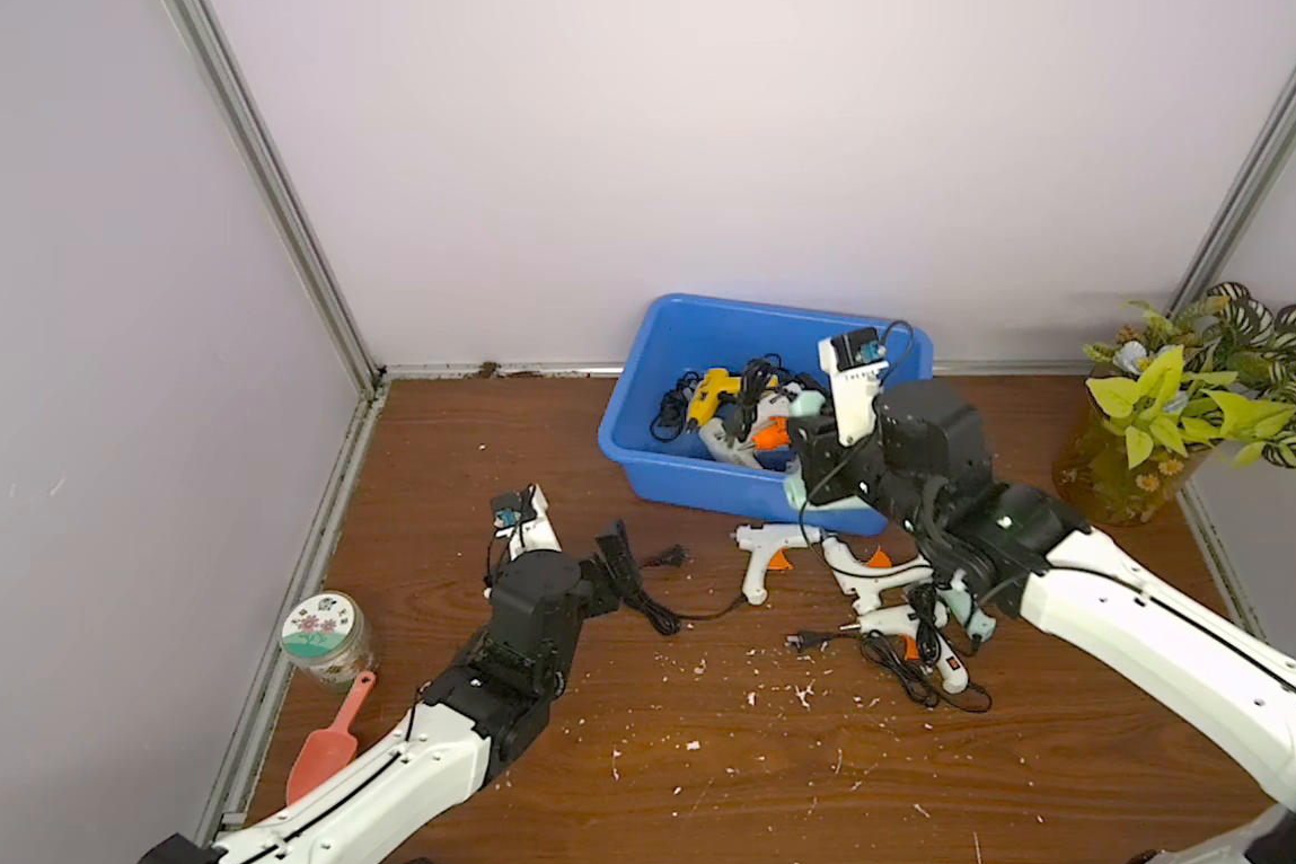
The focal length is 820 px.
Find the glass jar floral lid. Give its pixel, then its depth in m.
(327, 634), 0.881 m
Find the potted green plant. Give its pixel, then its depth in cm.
(1170, 393), 88.4 cm
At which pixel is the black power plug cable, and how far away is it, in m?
(616, 563), 0.770 m
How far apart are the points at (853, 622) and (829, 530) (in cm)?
12.7
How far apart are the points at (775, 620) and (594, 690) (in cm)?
22.5
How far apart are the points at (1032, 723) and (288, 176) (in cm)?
109.9
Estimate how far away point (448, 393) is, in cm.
127.3
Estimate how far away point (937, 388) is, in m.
0.582
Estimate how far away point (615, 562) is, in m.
0.769
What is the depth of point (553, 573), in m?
0.651
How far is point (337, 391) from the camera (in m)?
1.246
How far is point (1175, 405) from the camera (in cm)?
91.1
